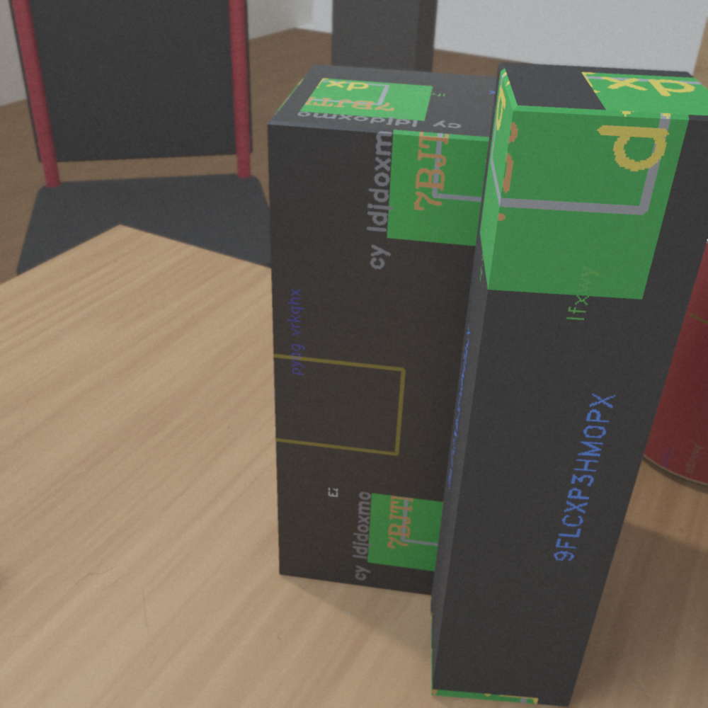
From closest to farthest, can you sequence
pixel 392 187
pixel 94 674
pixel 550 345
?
pixel 550 345, pixel 392 187, pixel 94 674

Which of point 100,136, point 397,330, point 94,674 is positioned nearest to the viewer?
point 397,330

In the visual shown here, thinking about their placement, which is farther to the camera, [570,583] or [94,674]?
[94,674]

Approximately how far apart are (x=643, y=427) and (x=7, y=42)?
3900 millimetres

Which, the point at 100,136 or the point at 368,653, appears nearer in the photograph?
the point at 368,653

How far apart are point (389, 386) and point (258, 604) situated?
98 mm

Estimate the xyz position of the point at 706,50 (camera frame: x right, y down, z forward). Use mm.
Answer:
(567, -488, 1296)

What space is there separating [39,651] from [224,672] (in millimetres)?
61

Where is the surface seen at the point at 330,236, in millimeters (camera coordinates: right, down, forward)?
(-6, -32, 216)

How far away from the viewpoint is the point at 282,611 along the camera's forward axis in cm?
27.9

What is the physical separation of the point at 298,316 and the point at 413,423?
0.161ft

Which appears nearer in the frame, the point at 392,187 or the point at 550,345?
the point at 550,345

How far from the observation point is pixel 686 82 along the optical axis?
0.172 metres

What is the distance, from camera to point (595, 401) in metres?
0.187

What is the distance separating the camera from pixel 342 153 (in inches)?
7.99

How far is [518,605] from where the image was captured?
0.745 feet

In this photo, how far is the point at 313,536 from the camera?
0.278m

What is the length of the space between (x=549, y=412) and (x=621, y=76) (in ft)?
0.250

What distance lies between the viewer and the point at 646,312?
0.570ft

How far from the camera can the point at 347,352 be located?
0.235 m

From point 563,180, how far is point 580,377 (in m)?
0.048

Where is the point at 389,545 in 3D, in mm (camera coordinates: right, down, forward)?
(12, 65, 275)

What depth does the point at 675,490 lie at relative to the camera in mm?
337
